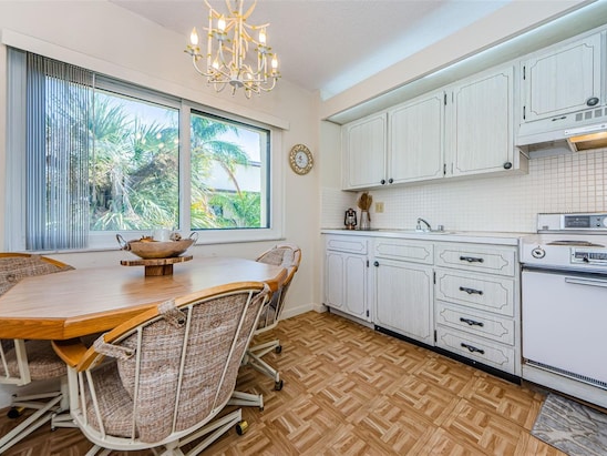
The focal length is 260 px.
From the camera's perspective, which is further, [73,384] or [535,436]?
[535,436]

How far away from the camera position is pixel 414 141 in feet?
8.38

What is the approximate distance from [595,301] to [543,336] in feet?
1.15

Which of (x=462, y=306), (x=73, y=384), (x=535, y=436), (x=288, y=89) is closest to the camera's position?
(x=73, y=384)

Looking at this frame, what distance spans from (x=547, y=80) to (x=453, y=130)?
66 centimetres

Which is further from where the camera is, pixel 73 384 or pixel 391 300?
pixel 391 300

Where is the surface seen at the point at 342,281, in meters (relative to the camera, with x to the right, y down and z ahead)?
(0.46, 0.60, 2.90)

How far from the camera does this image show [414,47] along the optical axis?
93.6 inches

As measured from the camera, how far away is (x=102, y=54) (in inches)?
76.6

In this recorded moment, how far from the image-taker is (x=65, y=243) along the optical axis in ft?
5.96

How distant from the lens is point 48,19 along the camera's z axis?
176cm

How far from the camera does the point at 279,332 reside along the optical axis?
2.62 metres

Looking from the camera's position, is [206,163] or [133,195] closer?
[133,195]

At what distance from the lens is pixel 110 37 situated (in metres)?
1.98

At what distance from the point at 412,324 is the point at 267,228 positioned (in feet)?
5.97

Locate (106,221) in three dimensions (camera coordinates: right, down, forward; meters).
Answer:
(-1.49, -0.05, 2.06)

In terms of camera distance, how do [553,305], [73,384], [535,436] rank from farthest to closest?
[553,305]
[535,436]
[73,384]

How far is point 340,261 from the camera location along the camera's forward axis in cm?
294

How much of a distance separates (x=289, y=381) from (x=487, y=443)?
1164mm

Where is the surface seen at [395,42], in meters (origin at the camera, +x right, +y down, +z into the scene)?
(0.86, -1.69, 2.31)

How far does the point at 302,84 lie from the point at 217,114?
112 cm

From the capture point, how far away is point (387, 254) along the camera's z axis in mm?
2465

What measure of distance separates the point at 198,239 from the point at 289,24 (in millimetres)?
1989
